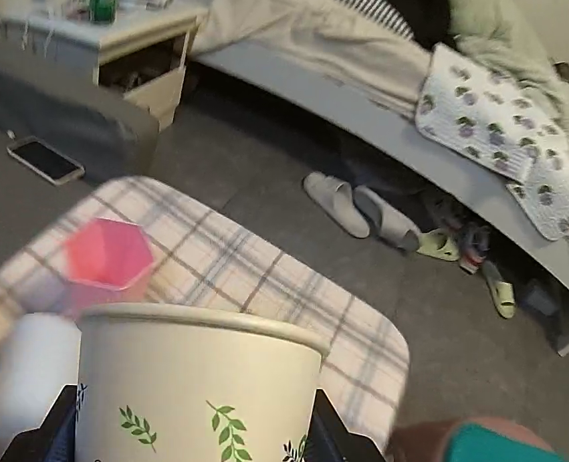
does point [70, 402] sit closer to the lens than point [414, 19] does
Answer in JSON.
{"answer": true}

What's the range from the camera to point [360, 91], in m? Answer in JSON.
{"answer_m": 1.207}

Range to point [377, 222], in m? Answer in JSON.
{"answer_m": 1.364}

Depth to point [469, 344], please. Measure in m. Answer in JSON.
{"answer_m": 1.212}

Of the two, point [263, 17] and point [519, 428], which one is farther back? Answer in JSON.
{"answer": "point [263, 17]"}

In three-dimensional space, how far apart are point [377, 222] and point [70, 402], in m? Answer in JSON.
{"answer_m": 1.330}

